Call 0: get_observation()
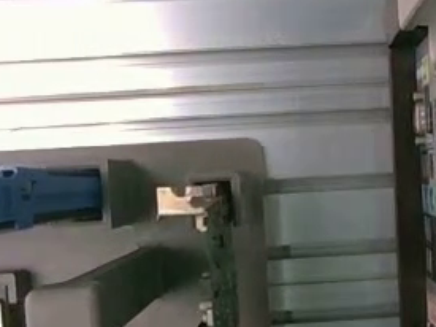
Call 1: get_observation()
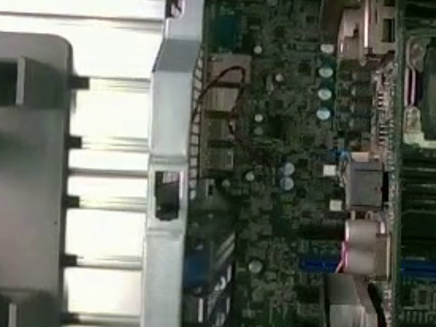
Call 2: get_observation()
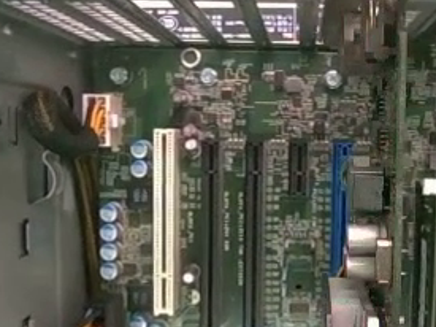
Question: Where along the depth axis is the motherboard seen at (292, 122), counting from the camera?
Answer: 294 mm

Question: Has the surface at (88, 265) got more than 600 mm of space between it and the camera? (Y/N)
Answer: N

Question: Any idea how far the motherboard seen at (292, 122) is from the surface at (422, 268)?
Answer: 93 mm

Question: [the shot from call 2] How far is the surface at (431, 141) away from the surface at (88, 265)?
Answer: 172 mm

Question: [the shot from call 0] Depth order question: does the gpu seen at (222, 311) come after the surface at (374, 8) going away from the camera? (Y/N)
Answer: N

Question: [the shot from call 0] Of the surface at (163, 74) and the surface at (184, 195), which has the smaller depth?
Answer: The surface at (184, 195)

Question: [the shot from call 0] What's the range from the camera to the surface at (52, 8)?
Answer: 400 mm

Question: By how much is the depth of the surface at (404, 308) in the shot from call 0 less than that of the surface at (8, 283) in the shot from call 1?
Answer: 86 mm

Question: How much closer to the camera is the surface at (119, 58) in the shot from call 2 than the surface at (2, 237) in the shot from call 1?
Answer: 135 mm

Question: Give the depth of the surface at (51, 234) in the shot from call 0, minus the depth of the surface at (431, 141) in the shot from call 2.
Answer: 107 mm

